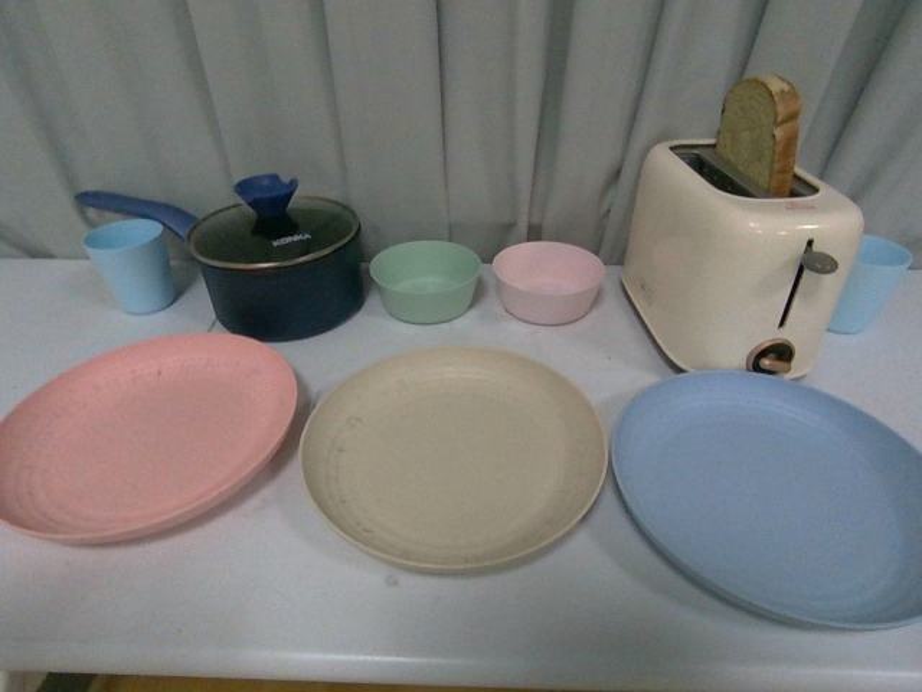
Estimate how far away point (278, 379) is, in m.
0.493
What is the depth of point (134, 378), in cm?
50.5
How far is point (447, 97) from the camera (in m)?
0.571
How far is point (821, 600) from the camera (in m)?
0.358
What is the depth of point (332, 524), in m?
0.366
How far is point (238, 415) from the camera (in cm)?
49.1
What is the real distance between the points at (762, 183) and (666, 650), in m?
0.378
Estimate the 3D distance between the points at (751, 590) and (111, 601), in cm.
39.8
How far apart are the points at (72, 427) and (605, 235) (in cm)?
56.0
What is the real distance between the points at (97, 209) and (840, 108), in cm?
80.7
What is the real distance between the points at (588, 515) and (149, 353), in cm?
40.2
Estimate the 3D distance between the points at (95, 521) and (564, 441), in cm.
34.2
